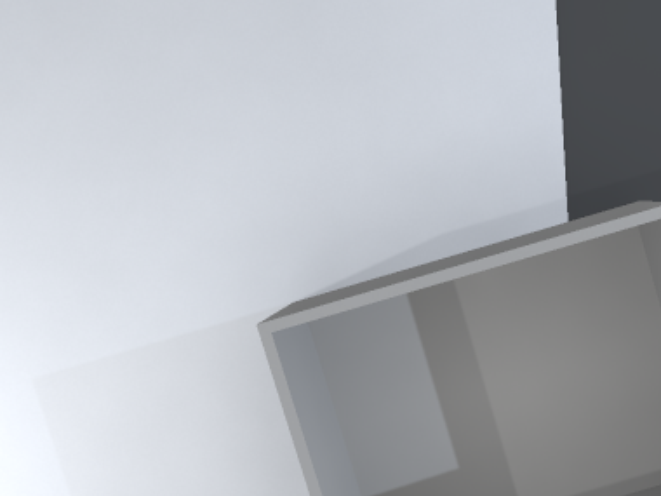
[request] How far off is the tray at column 512, row 422 from the spot at column 609, row 291? In centimetres, please.
[reply] 4.2
[request] How far off is the spot at column 620, row 382 from the spot at column 199, row 126? In centimetres, please.
[reply] 12.7
[request] What's the distance to the tray at column 512, row 422 from the camera position? In centimetres, please.
[reply] 26.6
[request] What depth does the camera see the spot at column 199, row 126 at? In centimetres, please.
[reply] 27.6
[request] Find the depth of the spot at column 620, row 382. In centimetres, please.
[reply] 26.1
